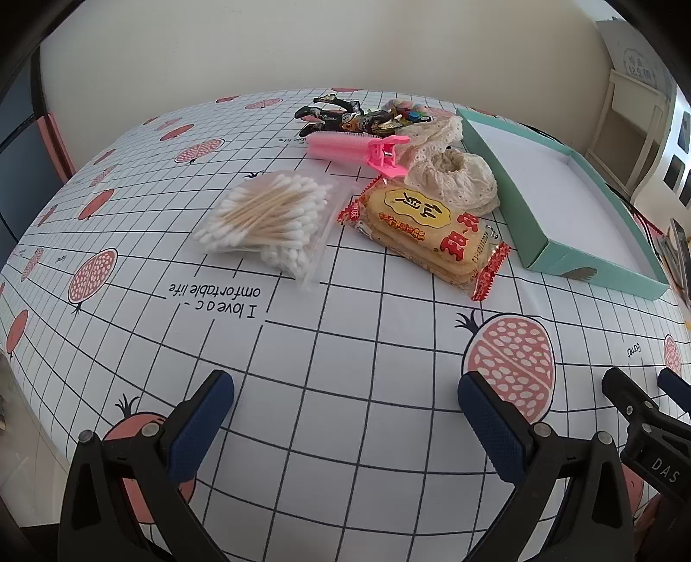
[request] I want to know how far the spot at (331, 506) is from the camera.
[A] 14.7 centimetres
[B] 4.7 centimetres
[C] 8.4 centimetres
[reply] [C] 8.4 centimetres
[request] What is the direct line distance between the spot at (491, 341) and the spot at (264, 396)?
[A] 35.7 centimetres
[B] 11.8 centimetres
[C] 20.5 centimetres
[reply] [B] 11.8 centimetres
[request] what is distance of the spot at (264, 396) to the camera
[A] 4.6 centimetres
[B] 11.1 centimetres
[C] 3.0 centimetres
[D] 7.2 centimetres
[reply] [B] 11.1 centimetres
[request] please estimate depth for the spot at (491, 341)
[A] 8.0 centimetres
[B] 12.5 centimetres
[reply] [B] 12.5 centimetres
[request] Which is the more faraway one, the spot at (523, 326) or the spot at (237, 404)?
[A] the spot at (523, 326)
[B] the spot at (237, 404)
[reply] [A] the spot at (523, 326)
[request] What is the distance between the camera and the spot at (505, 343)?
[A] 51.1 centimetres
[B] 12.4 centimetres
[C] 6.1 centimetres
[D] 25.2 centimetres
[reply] [B] 12.4 centimetres
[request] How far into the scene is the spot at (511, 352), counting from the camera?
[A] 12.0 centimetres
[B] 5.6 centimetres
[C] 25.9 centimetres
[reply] [A] 12.0 centimetres
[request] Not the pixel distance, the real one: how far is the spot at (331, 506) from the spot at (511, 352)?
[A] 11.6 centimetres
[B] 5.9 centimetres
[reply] [A] 11.6 centimetres
